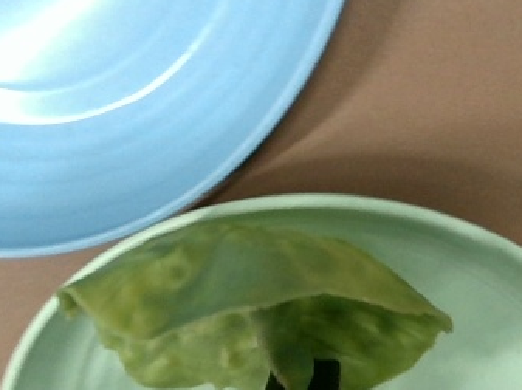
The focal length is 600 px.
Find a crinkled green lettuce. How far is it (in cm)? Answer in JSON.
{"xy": [220, 304], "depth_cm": 12.8}
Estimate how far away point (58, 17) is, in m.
0.159
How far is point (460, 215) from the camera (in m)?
0.166
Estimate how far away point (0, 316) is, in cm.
19.5
